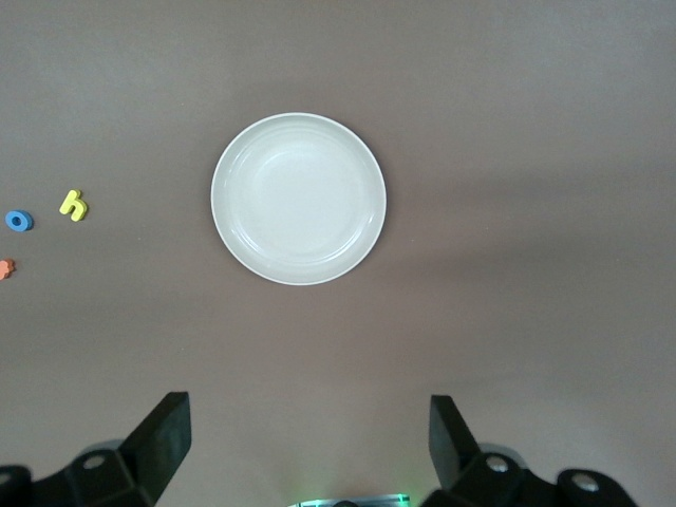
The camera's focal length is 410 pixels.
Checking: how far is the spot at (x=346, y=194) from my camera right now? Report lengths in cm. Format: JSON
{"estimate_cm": 48.1}
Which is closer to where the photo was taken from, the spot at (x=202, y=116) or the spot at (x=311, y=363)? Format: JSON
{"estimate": "spot at (x=202, y=116)"}
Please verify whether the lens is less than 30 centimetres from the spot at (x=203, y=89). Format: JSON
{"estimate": false}
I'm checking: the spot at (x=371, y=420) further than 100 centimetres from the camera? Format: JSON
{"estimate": false}
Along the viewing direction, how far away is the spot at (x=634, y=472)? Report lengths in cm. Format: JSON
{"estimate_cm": 62.9}
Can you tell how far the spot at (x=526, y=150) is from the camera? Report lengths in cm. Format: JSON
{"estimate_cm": 47.2}
